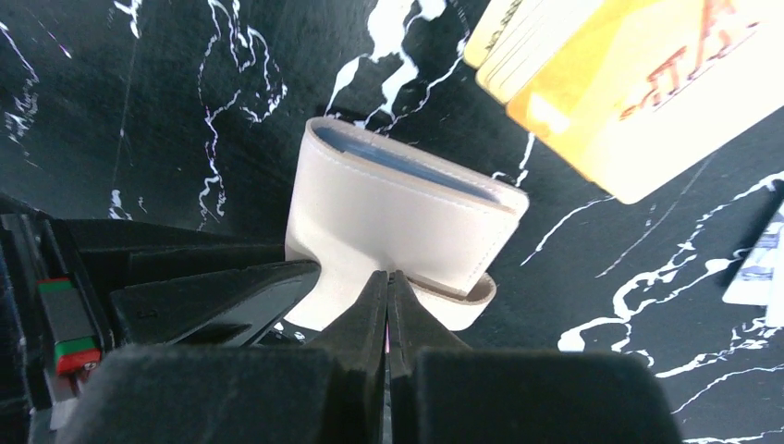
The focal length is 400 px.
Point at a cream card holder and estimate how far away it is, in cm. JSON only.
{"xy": [396, 210], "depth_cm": 13.9}
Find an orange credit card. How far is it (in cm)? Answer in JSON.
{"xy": [657, 83], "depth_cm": 10.3}
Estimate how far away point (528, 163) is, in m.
0.132
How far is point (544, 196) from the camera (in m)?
0.139
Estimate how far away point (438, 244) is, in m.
0.145
